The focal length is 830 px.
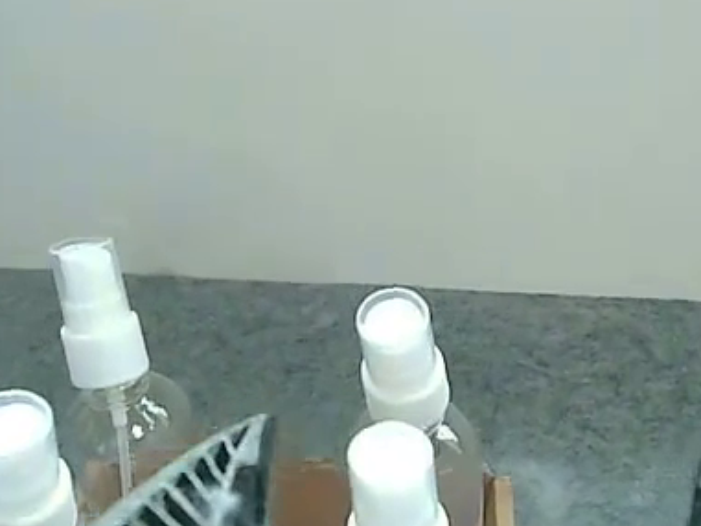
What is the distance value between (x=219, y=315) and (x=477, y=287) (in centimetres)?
13.6

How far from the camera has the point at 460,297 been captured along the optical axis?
0.43 meters

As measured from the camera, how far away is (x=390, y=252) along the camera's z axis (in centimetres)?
43.4

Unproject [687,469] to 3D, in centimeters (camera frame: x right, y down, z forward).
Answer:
(13.6, 8.3, 33.3)

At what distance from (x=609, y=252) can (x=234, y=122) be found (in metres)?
0.20

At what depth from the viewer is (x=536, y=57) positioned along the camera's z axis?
0.36 metres

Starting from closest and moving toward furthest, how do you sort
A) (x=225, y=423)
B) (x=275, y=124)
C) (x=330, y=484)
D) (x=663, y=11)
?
(x=330, y=484), (x=663, y=11), (x=225, y=423), (x=275, y=124)

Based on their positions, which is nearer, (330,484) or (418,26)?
(330,484)

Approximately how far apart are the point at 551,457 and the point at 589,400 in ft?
0.13

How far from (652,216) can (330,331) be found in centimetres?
16.6

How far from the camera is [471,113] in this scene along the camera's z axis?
38.0cm

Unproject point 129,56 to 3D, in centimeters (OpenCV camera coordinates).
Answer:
(-10.3, -9.7, 39.2)

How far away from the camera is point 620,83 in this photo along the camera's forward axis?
0.36 m

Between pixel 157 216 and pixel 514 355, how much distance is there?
0.20m

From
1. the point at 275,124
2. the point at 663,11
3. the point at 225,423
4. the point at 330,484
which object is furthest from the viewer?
the point at 275,124

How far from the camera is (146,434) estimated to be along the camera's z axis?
24.8 centimetres

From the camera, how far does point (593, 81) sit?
0.36 meters

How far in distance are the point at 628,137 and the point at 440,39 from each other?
0.10m

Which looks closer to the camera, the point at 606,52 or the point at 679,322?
the point at 606,52

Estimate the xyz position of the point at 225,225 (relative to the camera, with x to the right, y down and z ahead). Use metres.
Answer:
(-0.066, -0.020, 0.440)

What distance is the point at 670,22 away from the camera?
342 millimetres

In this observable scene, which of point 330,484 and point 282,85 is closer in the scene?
point 330,484

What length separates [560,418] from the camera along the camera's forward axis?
14.14 inches
